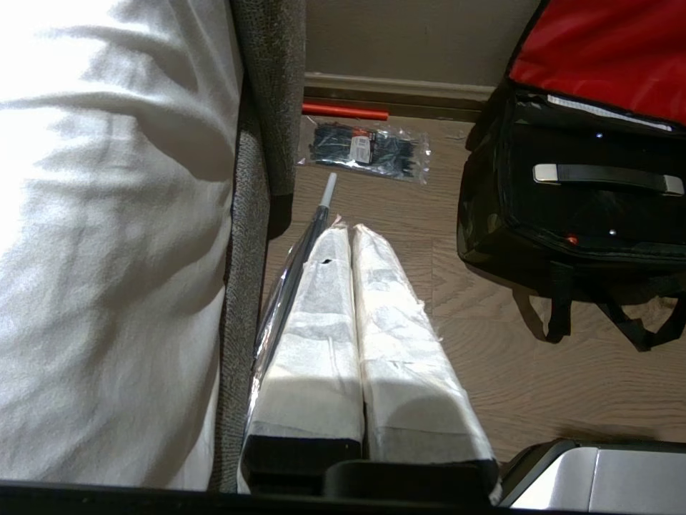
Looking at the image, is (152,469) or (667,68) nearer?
(152,469)

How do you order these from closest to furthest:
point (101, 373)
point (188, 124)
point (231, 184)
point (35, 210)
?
point (35, 210), point (101, 373), point (188, 124), point (231, 184)

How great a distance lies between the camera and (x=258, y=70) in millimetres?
405

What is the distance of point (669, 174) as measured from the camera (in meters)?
0.66

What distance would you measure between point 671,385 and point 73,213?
82.5cm

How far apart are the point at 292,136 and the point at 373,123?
340 mm

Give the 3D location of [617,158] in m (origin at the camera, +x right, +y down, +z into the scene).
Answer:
(0.375, -0.136, 0.672)

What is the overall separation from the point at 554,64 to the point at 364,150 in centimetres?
30.6

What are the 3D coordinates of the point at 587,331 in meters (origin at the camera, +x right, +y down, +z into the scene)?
(0.369, 0.113, 0.735)

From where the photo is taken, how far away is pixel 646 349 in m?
0.73

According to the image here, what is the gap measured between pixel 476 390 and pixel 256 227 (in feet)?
1.35

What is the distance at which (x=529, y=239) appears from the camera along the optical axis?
0.63m

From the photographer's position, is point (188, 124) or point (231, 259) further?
point (231, 259)

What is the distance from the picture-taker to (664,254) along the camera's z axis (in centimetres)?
61.8

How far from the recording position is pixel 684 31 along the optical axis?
62.1cm

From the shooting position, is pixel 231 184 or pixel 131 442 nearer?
pixel 131 442

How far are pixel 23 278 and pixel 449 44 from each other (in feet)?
2.32

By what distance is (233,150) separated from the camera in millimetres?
389

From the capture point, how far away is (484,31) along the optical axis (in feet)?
2.26

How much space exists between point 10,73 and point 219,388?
27.5 cm

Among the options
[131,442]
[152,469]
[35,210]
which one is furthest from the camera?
[152,469]

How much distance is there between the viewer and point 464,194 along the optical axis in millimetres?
772

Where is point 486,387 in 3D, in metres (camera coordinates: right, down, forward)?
(0.208, 0.190, 0.693)
